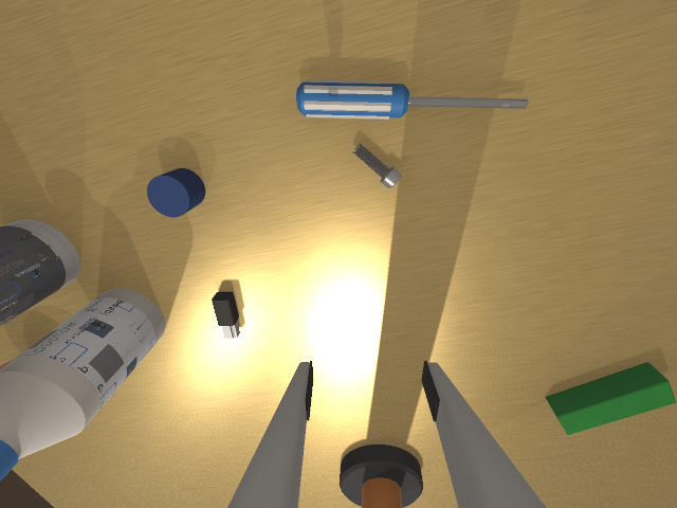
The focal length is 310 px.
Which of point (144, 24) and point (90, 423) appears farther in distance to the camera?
point (90, 423)

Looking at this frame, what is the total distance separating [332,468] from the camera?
1.180 feet

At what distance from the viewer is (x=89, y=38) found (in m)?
0.187

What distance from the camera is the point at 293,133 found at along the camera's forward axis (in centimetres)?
20.3

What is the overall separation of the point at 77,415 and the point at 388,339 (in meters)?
0.221

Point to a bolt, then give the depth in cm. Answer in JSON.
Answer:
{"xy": [378, 166], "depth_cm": 20.0}

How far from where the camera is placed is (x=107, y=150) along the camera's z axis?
0.216m

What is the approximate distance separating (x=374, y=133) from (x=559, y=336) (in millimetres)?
222

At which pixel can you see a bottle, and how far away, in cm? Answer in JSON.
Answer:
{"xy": [73, 372], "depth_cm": 19.8}

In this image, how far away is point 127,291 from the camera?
10.38 inches

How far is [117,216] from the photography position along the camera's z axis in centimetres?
23.7

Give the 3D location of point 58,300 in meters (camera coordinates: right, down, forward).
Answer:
(-0.246, 0.040, 0.277)

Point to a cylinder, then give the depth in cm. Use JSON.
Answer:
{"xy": [176, 192], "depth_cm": 20.1}

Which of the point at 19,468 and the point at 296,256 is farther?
the point at 19,468

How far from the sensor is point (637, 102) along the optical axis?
183 millimetres

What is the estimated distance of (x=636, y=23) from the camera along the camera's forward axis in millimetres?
168

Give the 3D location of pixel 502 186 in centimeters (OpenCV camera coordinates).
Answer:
(10.9, -4.5, 21.0)

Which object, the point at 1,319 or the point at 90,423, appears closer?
the point at 1,319

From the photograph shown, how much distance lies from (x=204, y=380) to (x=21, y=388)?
14.6 centimetres

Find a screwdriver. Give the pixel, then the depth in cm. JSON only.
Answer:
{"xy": [378, 100], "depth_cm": 17.5}

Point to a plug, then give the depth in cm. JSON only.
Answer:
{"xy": [226, 313], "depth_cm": 25.5}

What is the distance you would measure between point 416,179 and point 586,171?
0.108m

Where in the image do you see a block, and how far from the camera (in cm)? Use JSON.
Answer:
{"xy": [611, 398], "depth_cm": 25.9}
